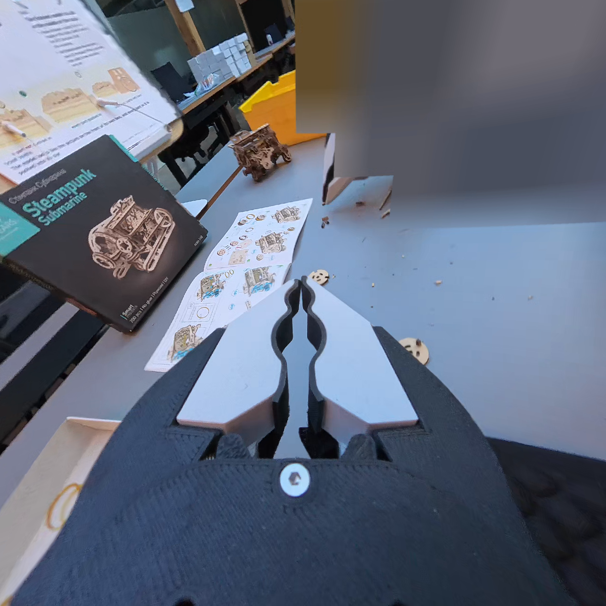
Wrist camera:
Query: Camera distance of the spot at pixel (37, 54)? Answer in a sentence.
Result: Measured from the camera, the spot at pixel (37, 54) is 33.3 cm away.
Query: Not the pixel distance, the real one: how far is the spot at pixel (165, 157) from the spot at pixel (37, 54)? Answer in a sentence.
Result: The straight-line distance between the spot at pixel (165, 157) and the spot at pixel (37, 54) is 241.4 cm.
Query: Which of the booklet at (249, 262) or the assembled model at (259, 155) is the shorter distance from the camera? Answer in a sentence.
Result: Measured from the camera, the closer of the booklet at (249, 262) and the assembled model at (259, 155) is the booklet.
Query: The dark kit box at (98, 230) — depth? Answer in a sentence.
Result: The dark kit box at (98, 230) lies at roughly 30.3 cm from the camera.
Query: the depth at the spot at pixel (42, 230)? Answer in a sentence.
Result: The spot at pixel (42, 230) has a depth from the camera of 26.6 cm.
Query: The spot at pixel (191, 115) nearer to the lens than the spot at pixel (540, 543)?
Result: no
